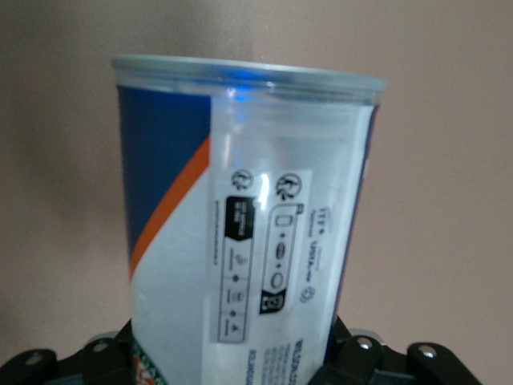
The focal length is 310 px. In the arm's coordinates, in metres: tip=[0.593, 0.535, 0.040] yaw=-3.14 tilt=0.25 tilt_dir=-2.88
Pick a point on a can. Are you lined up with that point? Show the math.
Can: pixel (249, 208)
Going straight down, the gripper lands at: (228, 286)
Gap right in the picture ≈ -0.012 m, ignoring height (the point only appears right of the landing spot because of the viewpoint)
Gap up in the picture ≈ 0.060 m
Picture right, in the arm's axes = (cos(yaw), sin(yaw)) = (cos(-3.14), sin(-3.14)) = (-1.000, -0.002)
Picture up, in the arm's axes = (-sin(yaw), cos(yaw)) = (0.002, -1.000)
Move = gap right × picture right + gap up × picture up = -0.012 × (-1.000, -0.002) + 0.060 × (0.002, -1.000) = (0.012, -0.060) m
New position = tip + move = (0.593, 0.535) + (0.012, -0.060) = (0.605, 0.475) m
Length of the move = √(0.012² + (-0.060)²) = 0.061 m
Lined up (within 0.02 m)? 0.061 ≥ 0.02, so no
